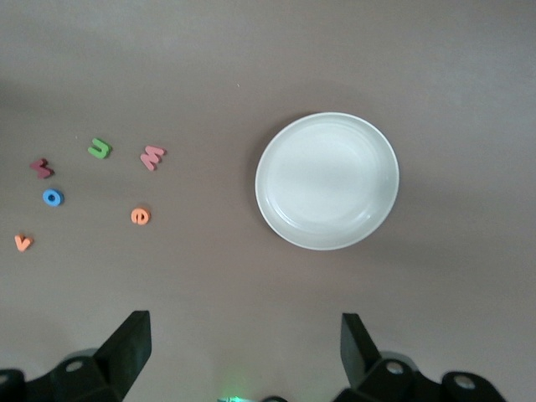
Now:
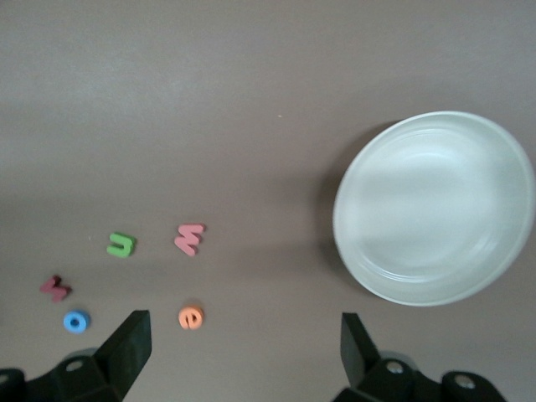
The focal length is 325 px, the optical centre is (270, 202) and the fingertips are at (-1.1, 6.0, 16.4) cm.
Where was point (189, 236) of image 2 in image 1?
[152, 155]
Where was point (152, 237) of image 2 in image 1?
[124, 149]
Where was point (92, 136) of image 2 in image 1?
[94, 61]
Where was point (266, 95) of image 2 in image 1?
[232, 67]
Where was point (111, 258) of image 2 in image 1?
[90, 156]
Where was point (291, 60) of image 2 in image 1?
[255, 46]
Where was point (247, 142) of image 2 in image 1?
[210, 98]
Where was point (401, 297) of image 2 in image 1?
[296, 240]
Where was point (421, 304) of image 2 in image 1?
[307, 247]
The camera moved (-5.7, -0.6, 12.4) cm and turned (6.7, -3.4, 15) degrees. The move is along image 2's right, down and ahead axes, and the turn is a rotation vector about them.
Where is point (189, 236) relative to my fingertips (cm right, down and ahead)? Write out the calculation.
Same point in image 1: (152, 155)
Lens distortion: small
Without the rotation = (152, 155) rotated by (-6.7, 3.4, -15) degrees = (171, 222)
Parallax in x = 171 - 189 = -18 px
Pixels from centre = 171 - 270 = -99 px
Depth = (focal length * move right - pixels from centre * move ahead) / parallax = (325 * (-5.7) - (-99) * 12.4) / (-18) = (-1852.5 - (-1227.6)) / (-18) = -624.9 / (-18) = 34.7 cm
Right of the camera = (x - centre x) * depth / focal length = (189 - 270) * 34.7 / 325 = -8.6 cm
Down from the camera = (y - centre y) * depth / focal length = (236 - 202) * 34.7 / 325 = 3.6 cm
From the fingertips = (right, down, depth) - fingertips = (-8.6, 3.6, 34.7) - (-1.1, 6.0, 16.4) = (-7.5, -2.4, 18.3) cm
If I closed now, would that point be between the fingertips? no
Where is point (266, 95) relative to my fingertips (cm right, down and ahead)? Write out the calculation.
Same point in image 1: (232, 67)
Lens distortion: small
Without the rotation = (232, 67) rotated by (-6.7, 3.4, -15) degrees = (225, 121)
Parallax in x = 225 - 266 = -41 px
Pixels from centre = 225 - 270 = -45 px
Depth = (focal length * move right - pixels from centre * move ahead) / parallax = (325 * (-5.7) - (-45) * 12.4) / (-41) = (-1852.5 - (-558)) / (-41) = -1294.5 / (-41) = 31.6 cm
Right of the camera = (x - centre x) * depth / focal length = (266 - 270) * 31.6 / 325 = -0.4 cm
Down from the camera = (y - centre y) * depth / focal length = (95 - 202) * 31.6 / 325 = -10.4 cm
From the fingertips = (right, down, depth) - fingertips = (-0.4, -10.4, 31.6) - (-1.1, 6.0, 16.4) = (0.7, -16.4, 15.2) cm
If I closed now, would that point be between the fingertips? no
